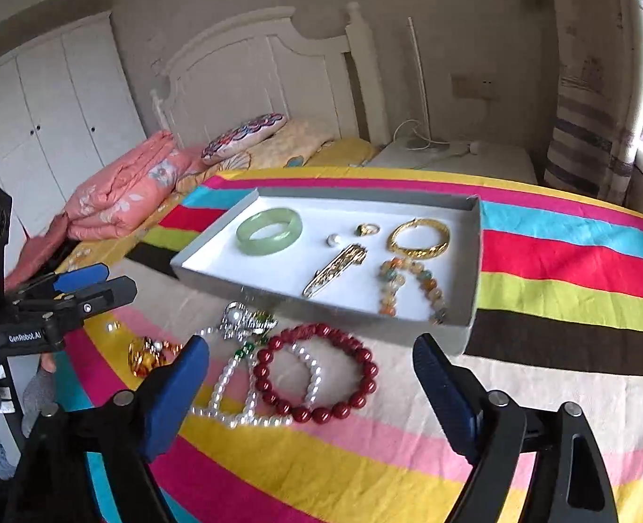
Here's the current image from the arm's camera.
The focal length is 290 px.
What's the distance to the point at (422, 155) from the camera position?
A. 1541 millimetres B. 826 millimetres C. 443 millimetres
B. 826 millimetres
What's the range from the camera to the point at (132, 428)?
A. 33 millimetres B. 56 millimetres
B. 56 millimetres
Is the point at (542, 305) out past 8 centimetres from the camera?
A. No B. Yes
B. Yes
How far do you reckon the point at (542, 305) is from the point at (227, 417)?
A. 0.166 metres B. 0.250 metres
B. 0.250 metres
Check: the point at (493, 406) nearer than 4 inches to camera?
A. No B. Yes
B. Yes
